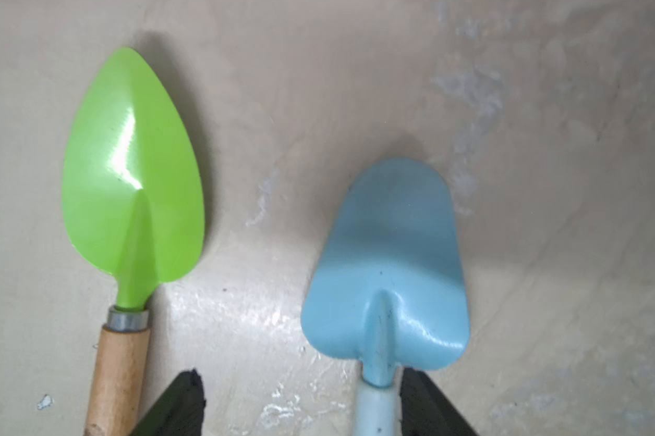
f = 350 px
If the image were flipped only top to bottom, which side of the green wooden-handled shovel located at (x=133, y=196) would the blue shovel located at (x=386, y=303) be on, left or right? Answer: Right
Which way in the image would the green wooden-handled shovel located at (x=133, y=196) need to slide to cover the blue shovel located at (x=386, y=303), right or left? Answer: Right
Suppose you tipped the photo onto its side so its top edge faced right. Which of the blue shovel located at (x=386, y=303) or the green wooden-handled shovel located at (x=133, y=196) would sit nearer the right edge? Answer: The green wooden-handled shovel
If this picture were rotated 90 degrees clockwise, which of the green wooden-handled shovel located at (x=133, y=196) or the blue shovel located at (x=386, y=303) would be further left? Answer: The blue shovel
